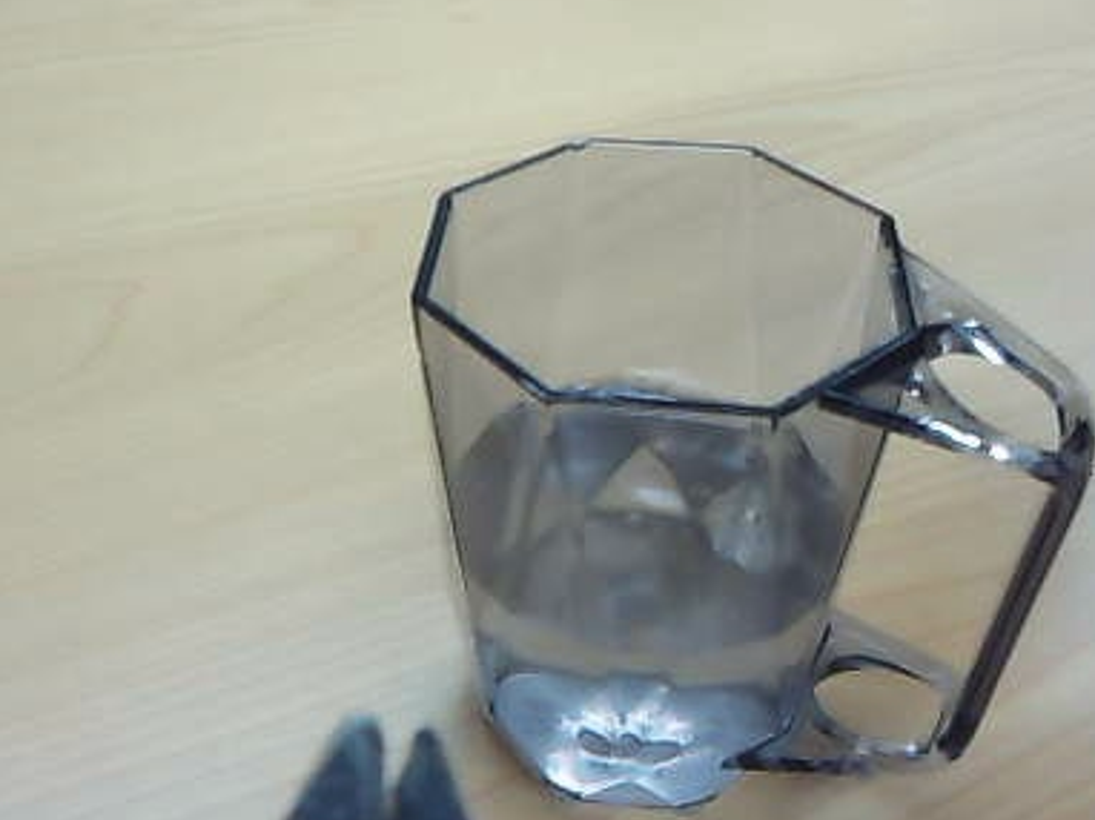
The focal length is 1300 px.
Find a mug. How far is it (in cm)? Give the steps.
Location: (680, 339)
Opposite edges: (713, 144), (823, 771)
Apparent size = sqrt((823 - 713)^2 + (771 - 144)^2) = 637 px
True size: about 11.5 cm
Depth = focal length * true size / apparent size = 1300 * 11.5 / 637 = 23.5 cm
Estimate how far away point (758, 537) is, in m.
0.198
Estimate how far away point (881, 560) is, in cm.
29.3
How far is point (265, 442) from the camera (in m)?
0.325
